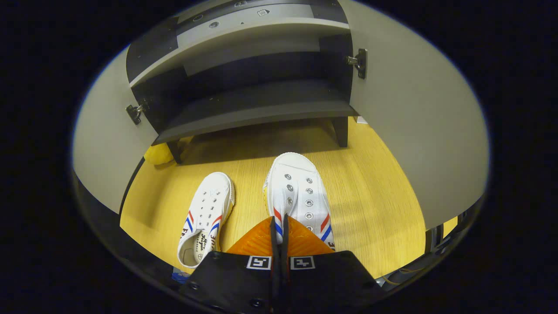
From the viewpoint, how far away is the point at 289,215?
13.8 centimetres

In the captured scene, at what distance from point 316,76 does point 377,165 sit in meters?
0.371

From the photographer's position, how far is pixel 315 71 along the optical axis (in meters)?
0.370

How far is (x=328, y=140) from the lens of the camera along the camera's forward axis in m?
0.324

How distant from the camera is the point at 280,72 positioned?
0.379 meters

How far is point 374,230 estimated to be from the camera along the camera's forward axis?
0.163m

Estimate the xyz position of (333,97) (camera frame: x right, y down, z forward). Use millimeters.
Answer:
(110, -145, 243)

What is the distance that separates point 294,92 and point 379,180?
0.286m

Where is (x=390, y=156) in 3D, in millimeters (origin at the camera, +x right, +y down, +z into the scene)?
(276, -11, 266)

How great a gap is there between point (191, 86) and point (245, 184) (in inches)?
18.70

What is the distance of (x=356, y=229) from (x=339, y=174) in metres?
0.124

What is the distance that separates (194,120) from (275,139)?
0.206 meters

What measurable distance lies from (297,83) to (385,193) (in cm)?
37.6

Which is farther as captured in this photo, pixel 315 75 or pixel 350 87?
pixel 315 75

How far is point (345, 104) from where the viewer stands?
0.708 ft

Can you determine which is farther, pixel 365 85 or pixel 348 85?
pixel 348 85

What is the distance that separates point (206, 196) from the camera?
217mm

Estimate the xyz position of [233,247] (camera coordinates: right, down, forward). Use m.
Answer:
(-0.034, 0.074, 0.080)

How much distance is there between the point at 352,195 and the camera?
219mm

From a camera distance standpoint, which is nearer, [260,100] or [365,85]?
[365,85]

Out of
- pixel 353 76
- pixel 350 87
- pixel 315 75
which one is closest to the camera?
pixel 353 76

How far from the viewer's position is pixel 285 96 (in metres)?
0.269

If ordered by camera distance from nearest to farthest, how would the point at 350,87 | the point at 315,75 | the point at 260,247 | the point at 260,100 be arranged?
the point at 260,247
the point at 350,87
the point at 260,100
the point at 315,75
